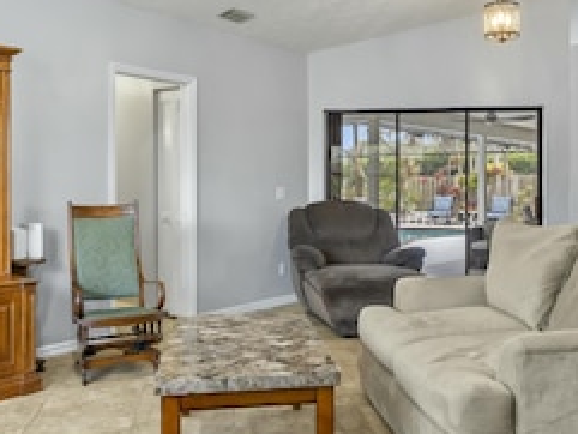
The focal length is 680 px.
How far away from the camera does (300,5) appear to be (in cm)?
548

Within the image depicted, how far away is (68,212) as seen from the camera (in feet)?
15.4

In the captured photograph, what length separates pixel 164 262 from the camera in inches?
238

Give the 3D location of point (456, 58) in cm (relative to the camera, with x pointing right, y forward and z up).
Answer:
(169, 659, 158)

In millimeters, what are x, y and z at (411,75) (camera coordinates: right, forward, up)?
(1245, 6698, 1423)

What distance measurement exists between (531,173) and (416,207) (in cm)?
118

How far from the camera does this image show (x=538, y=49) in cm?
635

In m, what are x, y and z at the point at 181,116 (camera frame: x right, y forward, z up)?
(-0.87, 5.74, 0.84)

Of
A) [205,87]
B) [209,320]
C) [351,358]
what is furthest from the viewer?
[205,87]

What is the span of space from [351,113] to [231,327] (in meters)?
4.16

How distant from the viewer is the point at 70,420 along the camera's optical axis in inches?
137

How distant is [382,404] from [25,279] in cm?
208

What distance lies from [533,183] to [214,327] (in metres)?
4.47

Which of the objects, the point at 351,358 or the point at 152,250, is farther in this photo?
the point at 152,250

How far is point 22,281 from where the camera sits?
12.7 ft

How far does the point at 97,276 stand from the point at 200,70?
2022mm

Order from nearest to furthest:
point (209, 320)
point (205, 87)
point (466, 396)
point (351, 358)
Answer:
point (466, 396), point (209, 320), point (351, 358), point (205, 87)

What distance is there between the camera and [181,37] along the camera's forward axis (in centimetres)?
553

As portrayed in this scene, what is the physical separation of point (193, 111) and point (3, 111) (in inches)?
75.6

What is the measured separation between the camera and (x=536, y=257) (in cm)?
318

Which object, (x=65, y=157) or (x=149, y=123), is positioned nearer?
(x=65, y=157)

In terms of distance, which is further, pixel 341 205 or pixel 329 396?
pixel 341 205

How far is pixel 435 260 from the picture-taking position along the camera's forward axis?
271 inches
